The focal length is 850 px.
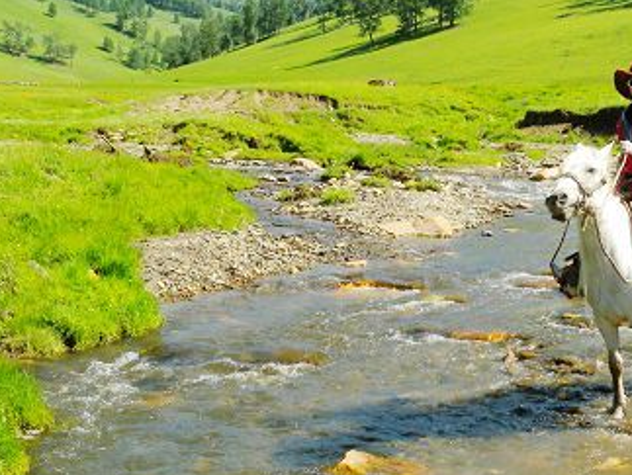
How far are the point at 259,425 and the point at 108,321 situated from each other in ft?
18.1

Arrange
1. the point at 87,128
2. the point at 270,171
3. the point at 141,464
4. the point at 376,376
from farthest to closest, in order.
the point at 87,128
the point at 270,171
the point at 376,376
the point at 141,464

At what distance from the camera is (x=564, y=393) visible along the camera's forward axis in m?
13.6

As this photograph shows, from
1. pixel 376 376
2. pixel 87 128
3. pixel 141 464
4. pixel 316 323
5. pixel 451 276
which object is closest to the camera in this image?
pixel 141 464

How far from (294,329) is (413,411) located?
517cm

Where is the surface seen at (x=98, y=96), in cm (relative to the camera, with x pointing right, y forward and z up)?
(-1980, 8243, 1322)

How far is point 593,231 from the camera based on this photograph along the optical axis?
11.7 metres

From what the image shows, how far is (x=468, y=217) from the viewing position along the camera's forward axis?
105ft

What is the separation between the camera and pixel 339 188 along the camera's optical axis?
36651 mm

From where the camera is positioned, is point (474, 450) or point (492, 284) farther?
point (492, 284)

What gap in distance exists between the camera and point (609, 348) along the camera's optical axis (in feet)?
40.4

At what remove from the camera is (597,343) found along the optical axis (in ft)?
53.2

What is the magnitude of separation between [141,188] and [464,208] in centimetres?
1262

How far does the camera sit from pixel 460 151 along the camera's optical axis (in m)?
56.4

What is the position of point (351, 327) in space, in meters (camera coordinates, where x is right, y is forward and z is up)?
(0.78, 18.10, -1.87)

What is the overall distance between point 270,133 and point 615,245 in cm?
4436

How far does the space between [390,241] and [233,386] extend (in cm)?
1379

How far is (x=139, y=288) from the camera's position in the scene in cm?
1915

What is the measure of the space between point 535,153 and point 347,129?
16975 mm

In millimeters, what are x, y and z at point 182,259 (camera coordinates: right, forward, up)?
(-3381, 23209, -521)

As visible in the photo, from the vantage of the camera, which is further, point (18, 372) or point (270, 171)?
point (270, 171)

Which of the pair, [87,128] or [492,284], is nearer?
[492,284]

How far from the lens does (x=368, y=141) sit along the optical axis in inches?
2442
